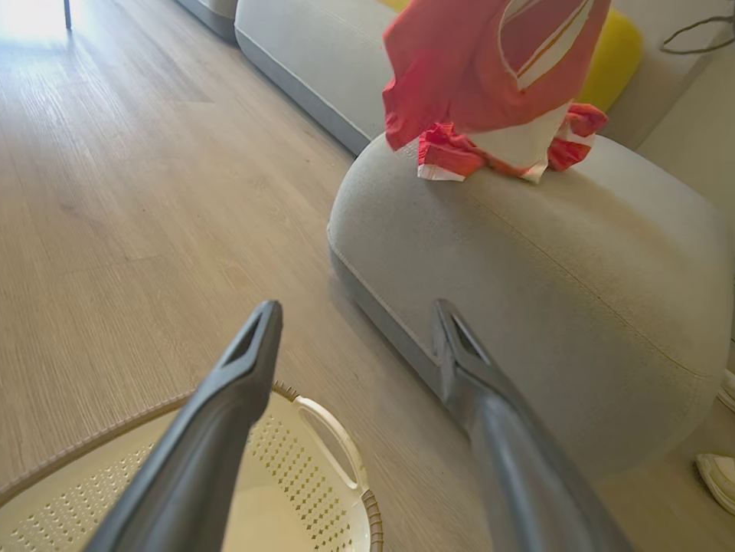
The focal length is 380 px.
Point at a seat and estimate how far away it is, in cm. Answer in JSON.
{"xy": [568, 269], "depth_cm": 42.3}
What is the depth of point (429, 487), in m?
0.536
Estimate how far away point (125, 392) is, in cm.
48.5
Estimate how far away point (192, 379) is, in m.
0.528
